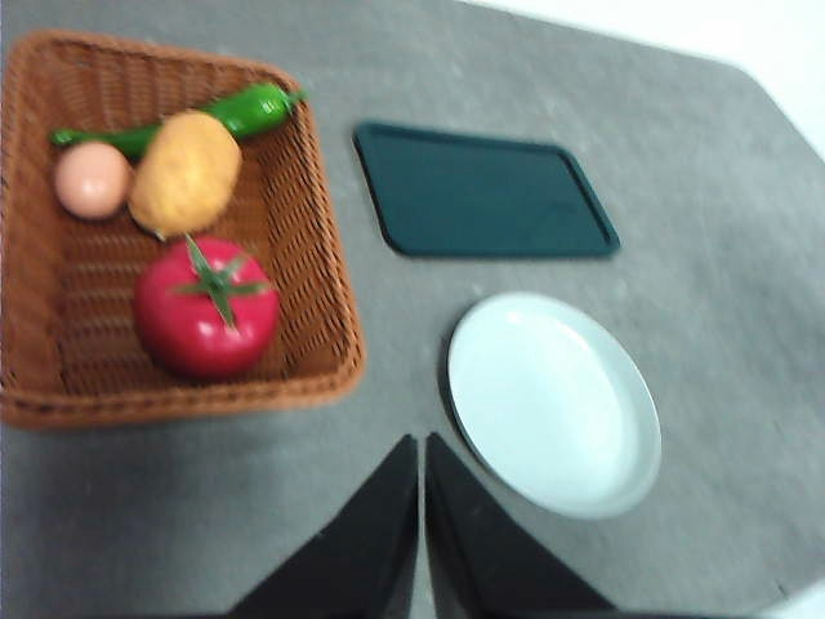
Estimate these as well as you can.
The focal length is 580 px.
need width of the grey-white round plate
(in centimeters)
19.0 cm
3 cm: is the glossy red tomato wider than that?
yes
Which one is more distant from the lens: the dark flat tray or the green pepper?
the dark flat tray
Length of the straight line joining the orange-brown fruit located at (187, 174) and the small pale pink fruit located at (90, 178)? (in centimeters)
5.9 cm
